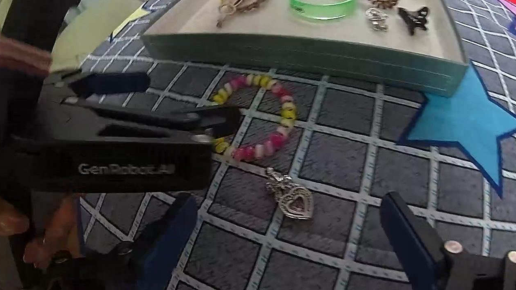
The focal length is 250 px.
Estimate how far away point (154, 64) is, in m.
0.23
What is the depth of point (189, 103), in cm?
18.7
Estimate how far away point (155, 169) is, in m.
0.08
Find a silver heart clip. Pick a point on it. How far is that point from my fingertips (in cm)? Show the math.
Where the fingertips would meet: at (289, 197), depth: about 12.9 cm
Silver heart clip: at (293, 198), depth: about 13.4 cm
Ahead = object depth - fingertip depth = 13.4 - 12.9 = 0.5 cm
Right of the fingertips: about 0.2 cm
Down from the fingertips: about 0.2 cm
Straight-line distance = sqrt(ahead^2 + right^2 + down^2) = sqrt(0.5^2 + 0.2^2 + 0.2^2) = 0.6 cm
